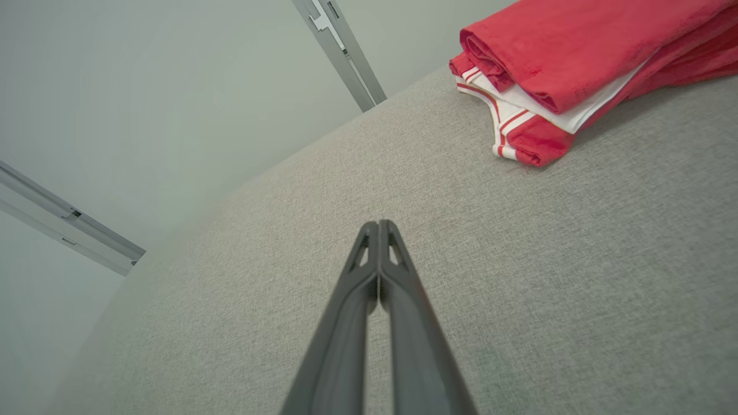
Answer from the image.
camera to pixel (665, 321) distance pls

approximately 125 mm

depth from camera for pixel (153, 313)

approximately 366 mm

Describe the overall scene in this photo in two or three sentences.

A gray gripper points forward over a surface covered in gray woven-looking fabric. Folded red and white cloth lies at the upper right. Behind the surface are pale panels with metallic strips running between them.

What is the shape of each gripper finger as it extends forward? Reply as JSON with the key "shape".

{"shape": "long and tapered"}

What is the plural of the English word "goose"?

Geese

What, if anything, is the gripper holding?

Nothing

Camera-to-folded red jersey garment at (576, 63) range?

approximately 186 mm

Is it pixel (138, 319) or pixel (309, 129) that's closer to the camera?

pixel (138, 319)

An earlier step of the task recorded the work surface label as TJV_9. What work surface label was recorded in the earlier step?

The recorded work surface label was TJV_9.

